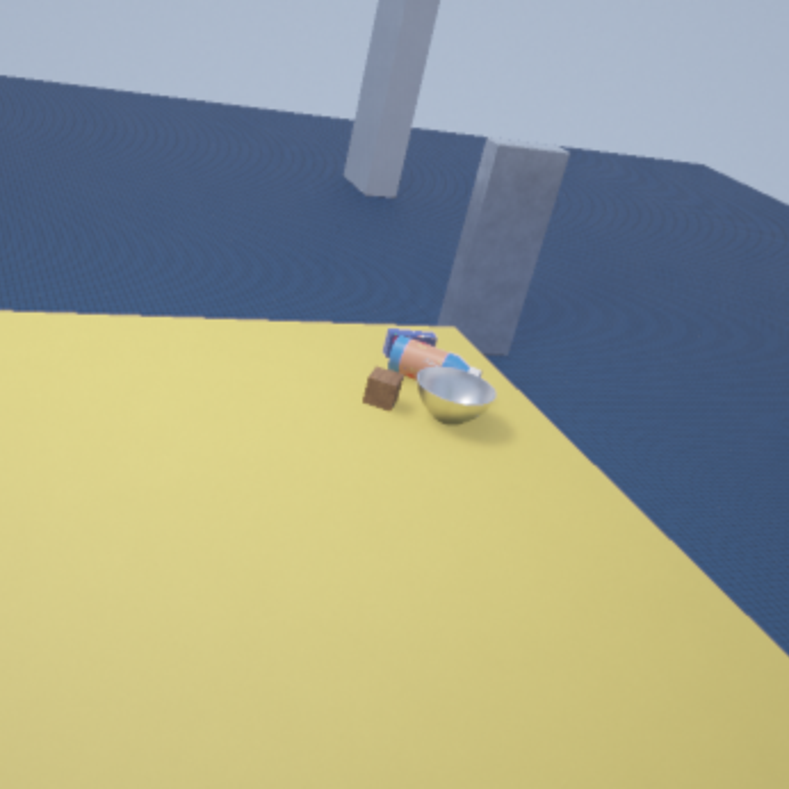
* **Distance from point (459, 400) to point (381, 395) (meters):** 0.10
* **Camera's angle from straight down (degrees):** 65
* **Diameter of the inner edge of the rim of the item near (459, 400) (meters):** 0.09
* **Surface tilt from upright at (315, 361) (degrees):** 90
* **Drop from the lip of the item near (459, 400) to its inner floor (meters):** 0.04
